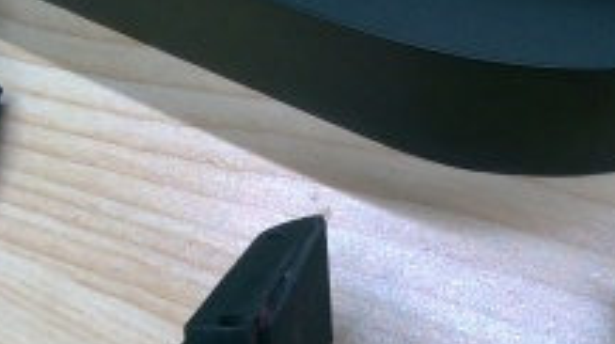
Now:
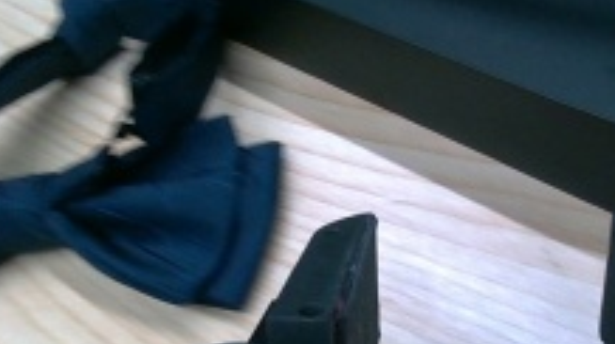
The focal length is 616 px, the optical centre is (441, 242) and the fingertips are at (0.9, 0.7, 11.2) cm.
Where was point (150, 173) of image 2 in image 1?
out of view
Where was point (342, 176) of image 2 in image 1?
[78, 123]
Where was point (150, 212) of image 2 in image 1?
out of view
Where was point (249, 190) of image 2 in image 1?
out of view
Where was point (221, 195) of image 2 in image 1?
out of view
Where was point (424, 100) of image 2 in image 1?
[191, 31]
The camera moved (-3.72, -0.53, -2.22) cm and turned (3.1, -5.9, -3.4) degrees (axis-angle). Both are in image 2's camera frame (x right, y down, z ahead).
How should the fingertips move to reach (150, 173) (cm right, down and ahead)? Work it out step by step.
In image 1: out of view, so can't triangulate
Estimated depth ≈ 15.3 cm
Right of the camera = (x - centre x) * depth / focal length = (150 - 441) * 15.3 / 616 = -7.2 cm
Down from the camera = (y - centre y) * depth / focal length = (173 - 242) * 15.3 / 616 = -1.7 cm
Offset = (right, down, depth) - fingertips = (-7.2, -1.7, 15.3) - (0.9, 0.7, 11.2) = (-8.1, -2.4, 4.1) cm
Would closing now pinch that exact spot? no
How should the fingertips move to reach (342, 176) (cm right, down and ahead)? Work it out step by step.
In image 1: (78, 123)
Lens distortion: small
Corrected for the turn = (78, 123) rotated by (-3.1, 5.9, 3.4) degrees = (168, 144)
Shift in x = 168 - 342 = -174 px
Pixels from centre = 168 - 441 = -273 px
Depth = (focal length * move right - pixels from centre * move ahead) / shift = (616 * (-3.72) - (-273) * (-2.22)) / (-174) = (-2291.52 - 606.06) / (-174) = -2897.58 / (-174) = 16.7 cm
Right of the camera = (x - centre x) * depth / focal length = (342 - 441) * 16.7 / 616 = -2.7 cm
Down from the camera = (y - centre y) * depth / focal length = (176 - 242) * 16.7 / 616 = -1.8 cm
Offset = (right, down, depth) - fingertips = (-2.7, -1.8, 16.7) - (0.9, 0.7, 11.2) = (-3.6, -2.5, 5.5) cm
Would closing now pinch that exact spot? no
